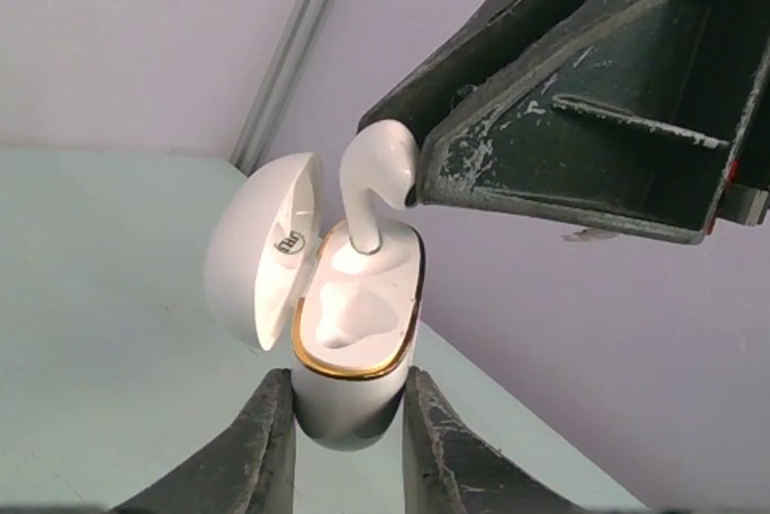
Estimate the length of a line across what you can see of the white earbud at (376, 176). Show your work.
True span ≈ 2.7 cm
Edge pixels: (368, 254), (383, 120)
Span in the image = √((383 − 368)² + (254 − 120)²) = 135 px
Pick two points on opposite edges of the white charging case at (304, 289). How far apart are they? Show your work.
True span ≈ 4.2 cm
Edge pixels: (218, 225), (407, 367)
Span in the image = √((407 − 218)² + (367 − 225)²) = 236 px
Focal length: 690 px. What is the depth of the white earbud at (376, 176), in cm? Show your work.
Depth = focal length × true span / span in the image = 690 × 2.7 / 135 = 13.8 cm
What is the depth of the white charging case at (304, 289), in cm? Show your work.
Depth = focal length × true span / span in the image = 690 × 4.2 / 236 = 12.3 cm
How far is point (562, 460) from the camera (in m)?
0.637
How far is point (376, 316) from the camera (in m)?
0.131
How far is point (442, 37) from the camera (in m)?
0.748
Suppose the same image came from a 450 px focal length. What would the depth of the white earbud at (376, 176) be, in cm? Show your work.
Depth = focal length × true span / span in the image = 450 × 2.7 / 135 = 9.0 cm
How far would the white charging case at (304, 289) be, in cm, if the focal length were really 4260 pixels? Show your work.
Depth = focal length × true span / span in the image = 4260 × 4.2 / 236 = 75.8 cm
